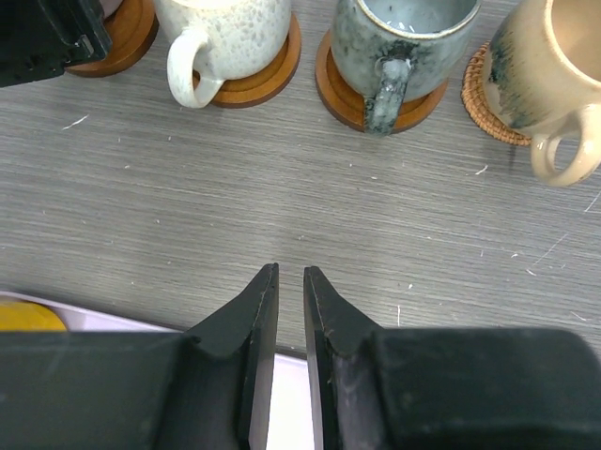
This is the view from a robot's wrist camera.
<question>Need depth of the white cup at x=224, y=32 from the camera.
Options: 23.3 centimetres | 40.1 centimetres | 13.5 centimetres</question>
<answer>23.3 centimetres</answer>
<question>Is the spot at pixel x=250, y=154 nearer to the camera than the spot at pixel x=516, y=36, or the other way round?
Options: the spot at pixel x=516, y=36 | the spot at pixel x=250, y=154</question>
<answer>the spot at pixel x=516, y=36</answer>
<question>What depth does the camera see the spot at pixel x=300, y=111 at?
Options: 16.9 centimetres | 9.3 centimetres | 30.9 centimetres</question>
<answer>30.9 centimetres</answer>
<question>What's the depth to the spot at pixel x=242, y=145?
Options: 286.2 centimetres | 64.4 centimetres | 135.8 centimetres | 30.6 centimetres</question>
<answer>30.6 centimetres</answer>
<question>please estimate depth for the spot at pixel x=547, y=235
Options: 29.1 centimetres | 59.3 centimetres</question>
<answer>29.1 centimetres</answer>
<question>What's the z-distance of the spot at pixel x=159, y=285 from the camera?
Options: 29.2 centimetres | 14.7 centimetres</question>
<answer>29.2 centimetres</answer>
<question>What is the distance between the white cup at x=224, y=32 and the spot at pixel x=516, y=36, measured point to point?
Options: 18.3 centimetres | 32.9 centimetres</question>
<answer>18.3 centimetres</answer>
